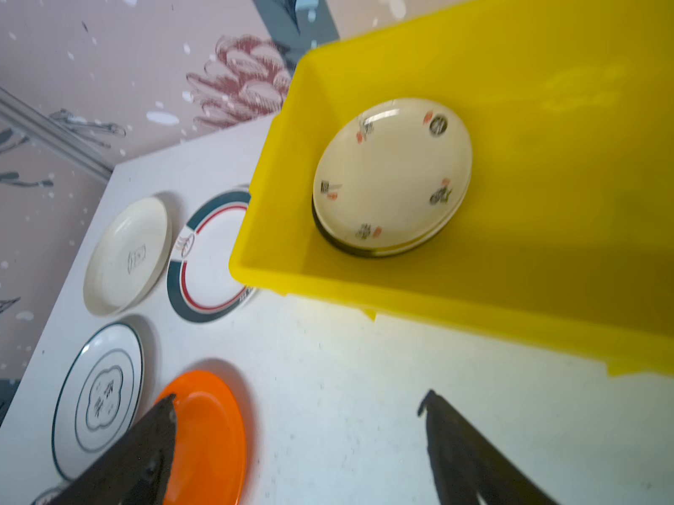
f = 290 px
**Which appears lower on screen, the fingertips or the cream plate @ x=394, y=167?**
The fingertips

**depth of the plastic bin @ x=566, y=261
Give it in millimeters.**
211

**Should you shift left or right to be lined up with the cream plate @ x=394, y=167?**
right

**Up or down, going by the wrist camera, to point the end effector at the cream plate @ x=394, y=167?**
up

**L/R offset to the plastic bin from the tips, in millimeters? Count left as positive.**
-198

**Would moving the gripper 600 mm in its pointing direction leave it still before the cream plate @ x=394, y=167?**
No

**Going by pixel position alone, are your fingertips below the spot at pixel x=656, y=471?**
No

